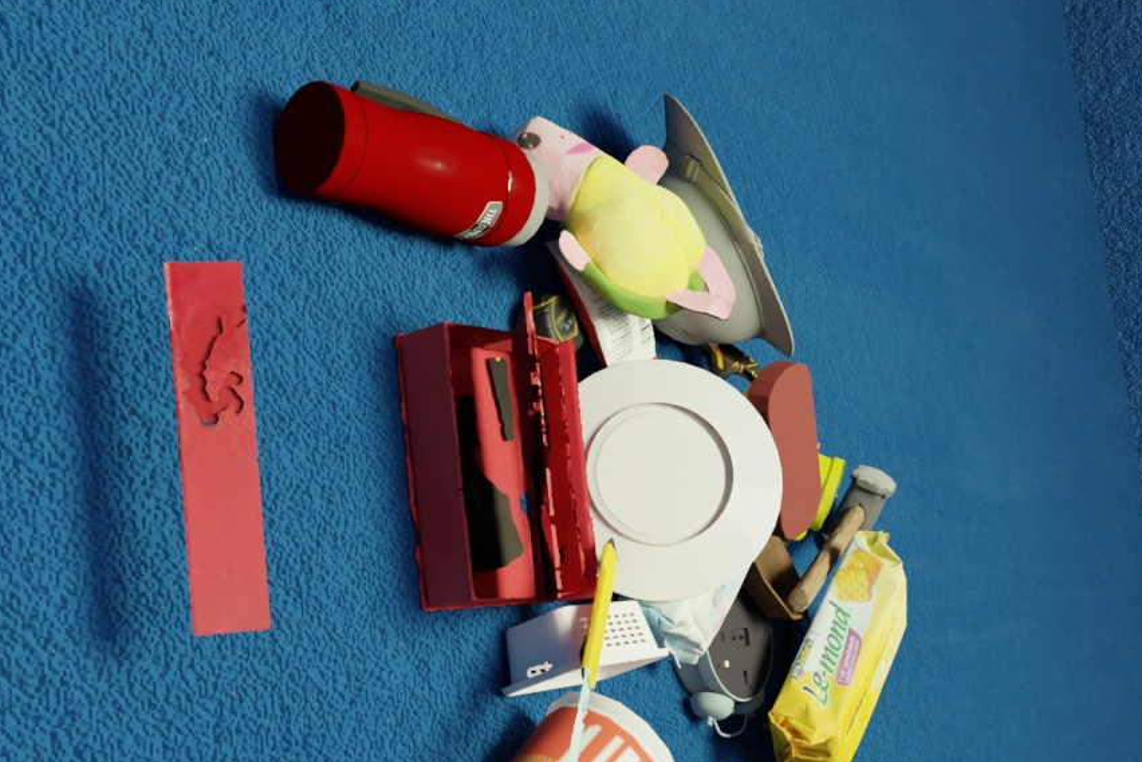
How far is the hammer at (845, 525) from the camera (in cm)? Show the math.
Edges: (877, 468), (802, 614)
Real size parallel to the image plane ≈ 17.0 cm
Size in the image = sqrt((877 - 802)^2 + (614 - 468)^2) = 164 px
Focal length ≈ 1230 px
Depth = focal length * real size / size in the image = 1230 * 17.0 / 164 = 127.5 cm
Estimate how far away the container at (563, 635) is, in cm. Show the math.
Edges: (502, 690), (668, 652)
Real size parallel to the image plane ≈ 13.3 cm
Size in the image = sqrt((668 - 502)^2 + (690 - 652)^2) = 170 px
Depth = focal length * real size / size in the image = 1230 * 13.3 / 170 = 96.2 cm
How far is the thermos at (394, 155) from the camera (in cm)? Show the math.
Edges: (276, 127), (546, 208)
Real size parallel to the image plane ≈ 20.6 cm
Size in the image = sqrt((546 - 276)^2 + (208 - 127)^2) = 282 px
Depth = focal length * real size / size in the image = 1230 * 20.6 / 282 = 89.9 cm
